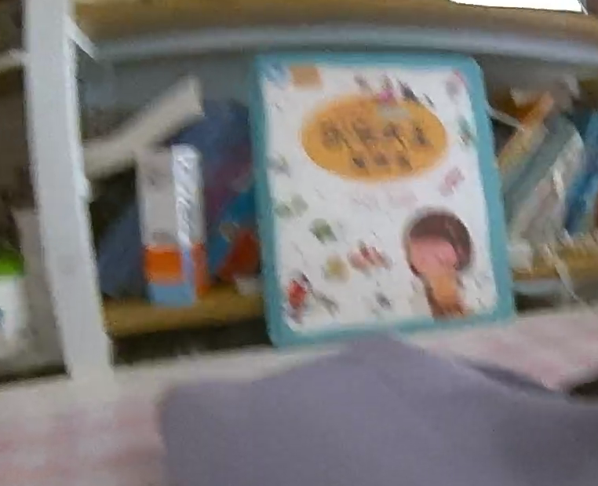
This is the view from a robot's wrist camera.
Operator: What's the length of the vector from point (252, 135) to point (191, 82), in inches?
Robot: ~3.1 inches
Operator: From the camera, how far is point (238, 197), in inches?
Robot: It's about 23.2 inches away.
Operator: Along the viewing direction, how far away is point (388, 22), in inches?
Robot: About 23.5 inches.
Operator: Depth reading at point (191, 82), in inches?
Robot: Its depth is about 21.0 inches.
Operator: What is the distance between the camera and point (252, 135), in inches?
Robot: It's 21.6 inches away.
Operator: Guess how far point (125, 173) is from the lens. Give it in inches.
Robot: Roughly 21.3 inches from the viewpoint.
